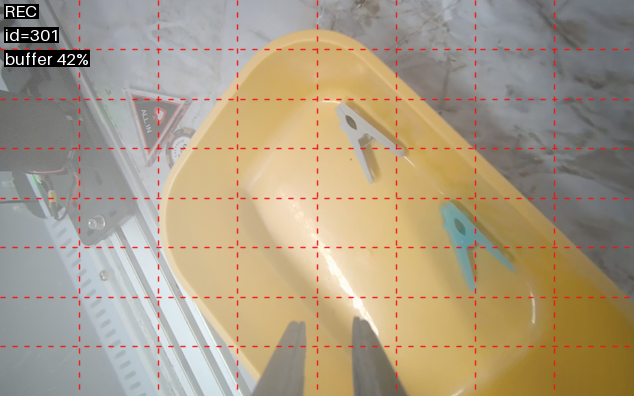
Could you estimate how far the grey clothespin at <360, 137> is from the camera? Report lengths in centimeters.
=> Approx. 18.0 cm
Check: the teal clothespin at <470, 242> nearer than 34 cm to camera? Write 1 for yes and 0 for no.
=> 1
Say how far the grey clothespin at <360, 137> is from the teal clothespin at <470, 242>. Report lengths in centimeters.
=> Approx. 10.0 cm
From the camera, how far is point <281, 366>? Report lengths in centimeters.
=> Approx. 7.3 cm
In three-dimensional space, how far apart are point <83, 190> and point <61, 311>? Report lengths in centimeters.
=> Approx. 13.5 cm
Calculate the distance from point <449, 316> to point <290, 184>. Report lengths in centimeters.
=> Approx. 14.6 cm
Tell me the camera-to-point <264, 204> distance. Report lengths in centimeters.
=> Approx. 21.0 cm
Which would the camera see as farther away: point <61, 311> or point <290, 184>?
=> Point <61, 311>
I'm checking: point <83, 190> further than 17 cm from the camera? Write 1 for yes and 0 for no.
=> 1
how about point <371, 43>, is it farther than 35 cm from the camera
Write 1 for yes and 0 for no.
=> 0
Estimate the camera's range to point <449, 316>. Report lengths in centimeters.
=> Approx. 17.8 cm
